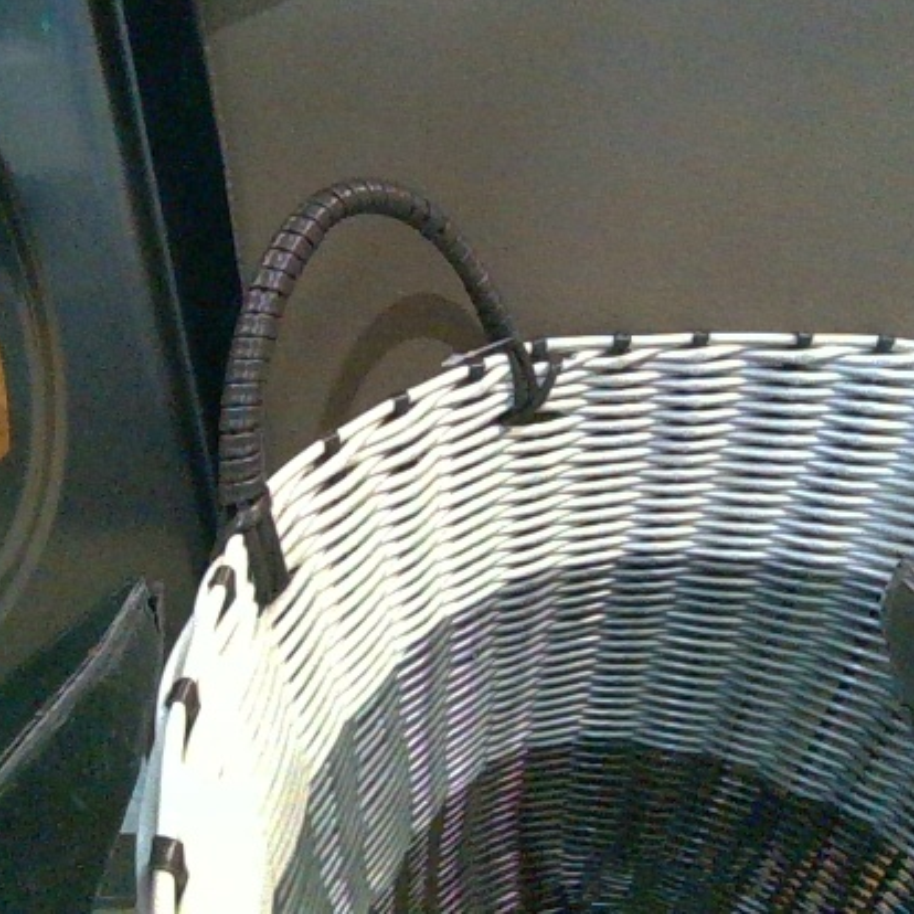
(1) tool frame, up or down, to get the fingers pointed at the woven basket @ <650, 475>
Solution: down
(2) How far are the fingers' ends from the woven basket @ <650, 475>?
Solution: 0.302 m
